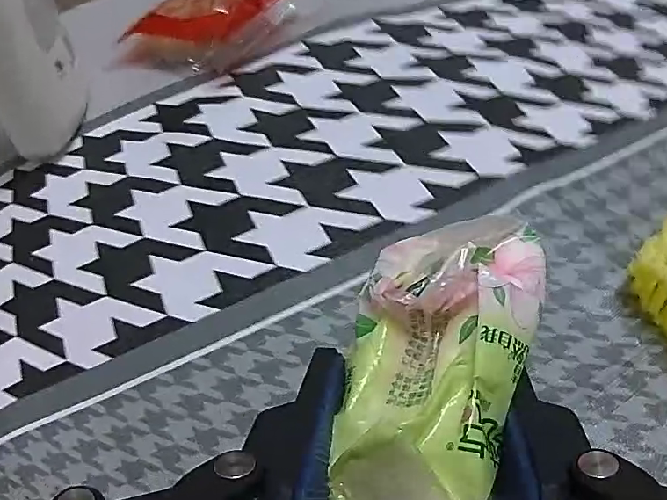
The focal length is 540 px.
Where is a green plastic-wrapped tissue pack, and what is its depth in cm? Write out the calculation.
Position in the image: (451, 302)
Endpoints: (347, 385), (505, 417)
Span in the image = sqrt((505 - 347)^2 + (417 - 385)^2) = 161 px
Physical span ≈ 3.0 cm
Depth = focal length * physical span / span in the image = 540 * 3.0 / 161 = 10.1 cm
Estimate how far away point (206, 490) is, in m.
0.070
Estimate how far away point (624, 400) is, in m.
0.127
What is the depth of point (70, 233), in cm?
16.5
